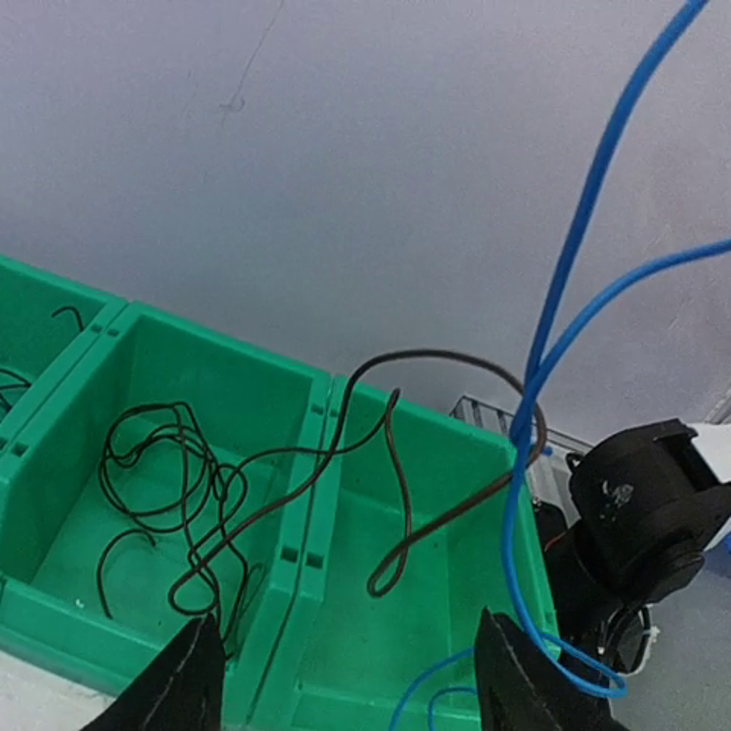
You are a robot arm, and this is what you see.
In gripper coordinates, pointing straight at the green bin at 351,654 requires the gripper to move down.
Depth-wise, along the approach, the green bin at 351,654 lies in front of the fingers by 4 in.
